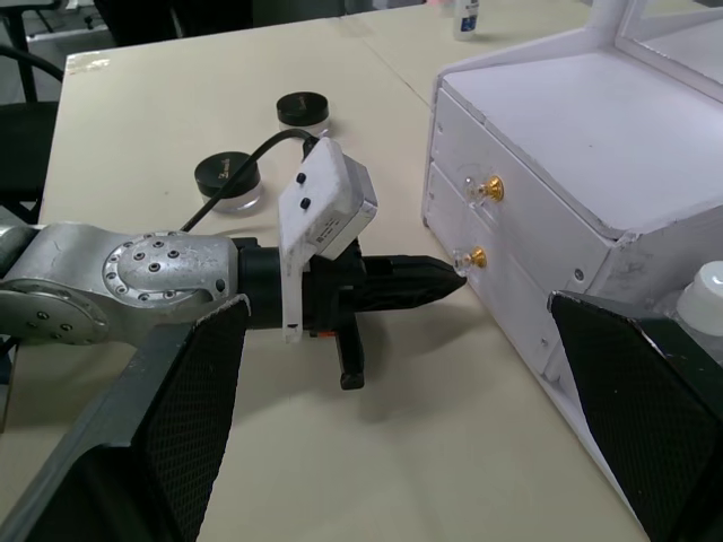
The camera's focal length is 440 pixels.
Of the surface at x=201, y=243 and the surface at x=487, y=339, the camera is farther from the surface at x=487, y=339.
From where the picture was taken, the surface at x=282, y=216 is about 222 millimeters away.
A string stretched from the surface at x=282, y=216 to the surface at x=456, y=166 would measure 122 millimeters.
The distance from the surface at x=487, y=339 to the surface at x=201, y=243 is 183 millimeters.
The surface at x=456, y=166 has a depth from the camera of 283 millimeters.
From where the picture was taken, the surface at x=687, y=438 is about 63 millimeters away.
